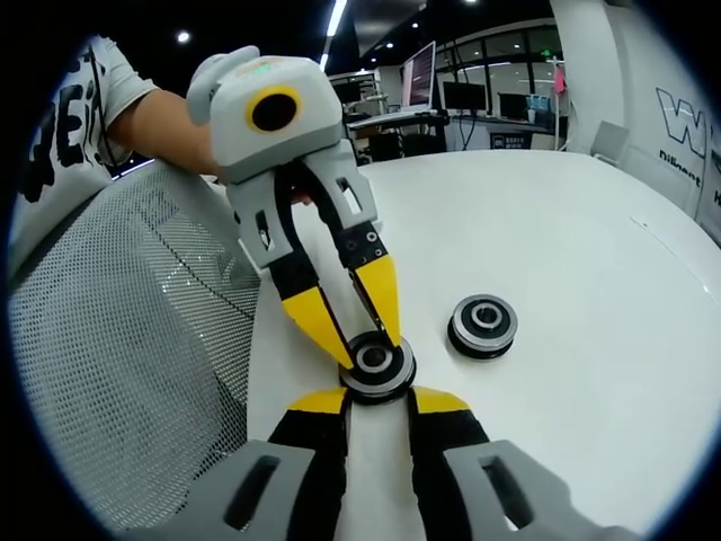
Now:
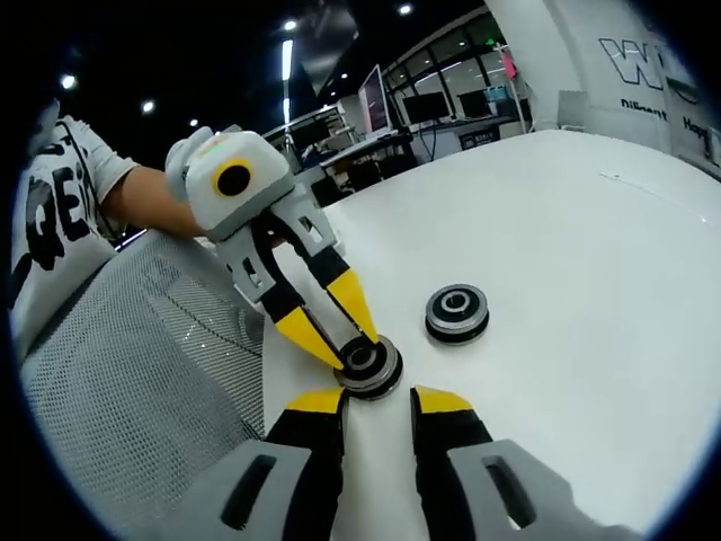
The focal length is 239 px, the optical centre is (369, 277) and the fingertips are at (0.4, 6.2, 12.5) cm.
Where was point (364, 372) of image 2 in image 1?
[375, 376]
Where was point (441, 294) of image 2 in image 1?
[471, 302]
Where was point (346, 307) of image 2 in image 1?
[374, 298]
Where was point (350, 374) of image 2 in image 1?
[360, 376]
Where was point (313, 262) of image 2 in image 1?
[344, 235]
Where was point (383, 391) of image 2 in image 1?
[391, 398]
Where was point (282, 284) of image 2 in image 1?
[298, 253]
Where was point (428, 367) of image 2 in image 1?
[443, 380]
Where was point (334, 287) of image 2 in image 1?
[364, 273]
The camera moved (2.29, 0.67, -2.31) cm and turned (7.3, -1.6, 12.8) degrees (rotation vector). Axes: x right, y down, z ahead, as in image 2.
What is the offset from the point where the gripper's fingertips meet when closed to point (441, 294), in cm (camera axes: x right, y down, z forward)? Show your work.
Match in image 1: (471, 302)
Lens distortion: too large to triangulate
Depth by eye ≈ 16.0 cm
Right of the camera = (x − centre x) × depth ÷ focal length = (441 − 369) × 16.0 ÷ 239 = 4.8 cm
Down from the camera = (y − centre y) × depth ÷ focal length = (294 − 277) × 16.0 ÷ 239 = 1.1 cm
From the fingertips = (right, down, depth) − fingertips = (4.8, 1.1, 16.0) − (0.4, 6.2, 12.5) = (4.4, -5.1, 3.5) cm
If I closed now, would that point be between the fingertips? no
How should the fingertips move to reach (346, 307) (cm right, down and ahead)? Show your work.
Match in image 1: (374, 298)
Lens distortion: small
Without the rotation = (374, 298) rotated by (-7.3, 1.6, -12.8) degrees = (389, 327)
Parallax in x = 389 − 346 = 43 px
Pixels from centre = 389 − 369 = 20 px
Depth = (focal length × move right − pixels from centre × move ahead) ÷ parallax = (239 × 2.29 − 20 × (-2.31)) ÷ 43 = (547.31 − (-46.2)) ÷ 43 = 593.51 ÷ 43 = 13.8 cm
Right of the camera = (x − centre x) × depth ÷ focal length = (346 − 369) × 13.8 ÷ 239 = -1.3 cm
Down from the camera = (y − centre y) × depth ÷ focal length = (307 − 277) × 13.8 ÷ 239 = 1.7 cm
From the fingertips = (right, down, depth) − fingertips = (-1.3, 1.7, 13.8) − (0.4, 6.2, 12.5) = (-1.7, -4.5, 1.3) cm
If I closed now, would that point be between the fingertips? no
